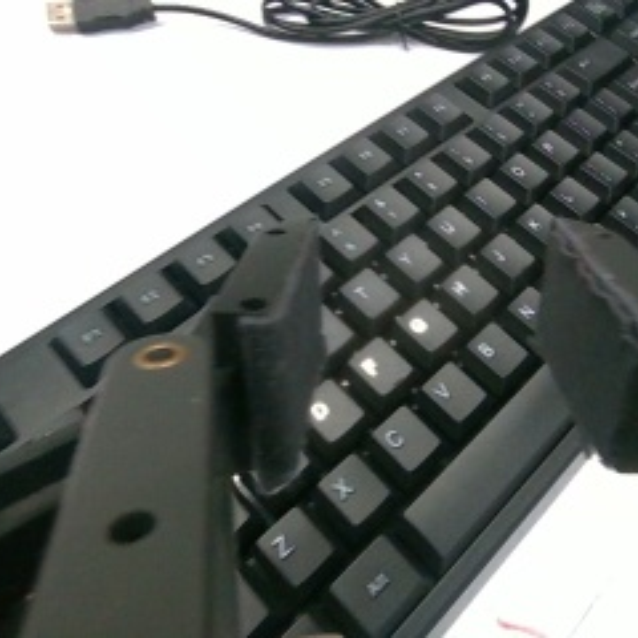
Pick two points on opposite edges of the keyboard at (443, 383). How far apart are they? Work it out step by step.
Real size: about 13.0 cm
Edge pixels: (307, 165), (526, 515)
Size in the image = sqrt((526 - 307)^2 + (515 - 165)^2) = 413 px
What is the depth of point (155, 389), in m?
0.071
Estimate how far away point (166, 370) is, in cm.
7.4
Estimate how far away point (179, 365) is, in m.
0.076
